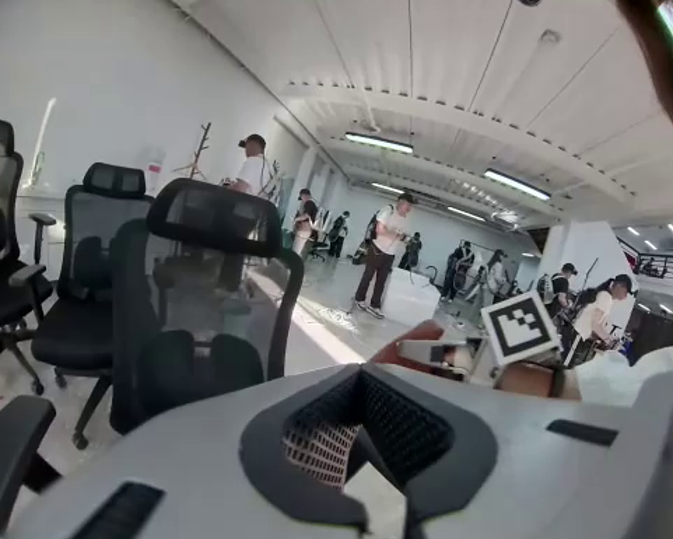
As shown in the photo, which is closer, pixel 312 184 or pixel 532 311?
pixel 532 311

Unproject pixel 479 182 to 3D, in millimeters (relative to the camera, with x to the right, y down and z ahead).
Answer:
(2937, -1815, 3631)

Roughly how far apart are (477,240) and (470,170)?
5.331 ft

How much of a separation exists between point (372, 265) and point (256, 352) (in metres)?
2.501

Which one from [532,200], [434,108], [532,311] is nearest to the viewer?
[532,311]

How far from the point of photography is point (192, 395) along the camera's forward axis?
0.439 m

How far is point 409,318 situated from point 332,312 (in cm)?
117.3

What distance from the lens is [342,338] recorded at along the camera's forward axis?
2.079m

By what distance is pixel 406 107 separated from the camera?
2268 millimetres

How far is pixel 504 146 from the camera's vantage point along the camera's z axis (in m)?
2.301

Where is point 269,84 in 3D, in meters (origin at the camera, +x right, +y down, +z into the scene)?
(-1.068, -2.735, 2.512)

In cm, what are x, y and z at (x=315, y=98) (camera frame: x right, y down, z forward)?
(-36.4, -253.0, 264.0)

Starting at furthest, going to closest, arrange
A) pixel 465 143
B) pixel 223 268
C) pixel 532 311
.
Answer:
pixel 465 143, pixel 223 268, pixel 532 311

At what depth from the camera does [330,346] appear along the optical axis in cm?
186.4

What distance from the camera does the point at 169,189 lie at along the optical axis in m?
0.455

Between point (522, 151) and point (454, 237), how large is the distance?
7.812ft

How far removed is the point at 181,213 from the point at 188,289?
196mm

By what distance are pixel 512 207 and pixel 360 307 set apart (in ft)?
14.025

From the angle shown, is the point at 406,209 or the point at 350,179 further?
the point at 350,179

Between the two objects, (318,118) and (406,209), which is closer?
(406,209)

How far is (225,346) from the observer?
0.509 m

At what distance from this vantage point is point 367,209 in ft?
15.505

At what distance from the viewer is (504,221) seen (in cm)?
407.3
